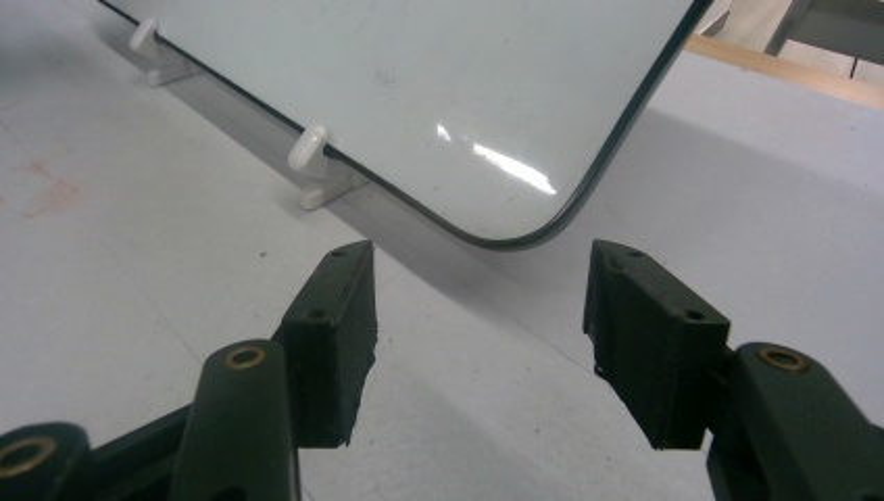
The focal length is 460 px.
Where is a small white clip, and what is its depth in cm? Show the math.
Pixel: (332, 176)
Opposite edges: (303, 132), (336, 197)
Size in the image = sqrt((336 - 303)^2 + (197 - 132)^2) = 73 px
Actual size ≈ 3.5 cm
Depth = focal length * actual size / size in the image = 460 * 3.5 / 73 = 22.1 cm
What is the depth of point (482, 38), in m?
0.177
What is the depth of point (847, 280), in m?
0.197
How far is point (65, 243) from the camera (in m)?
0.198
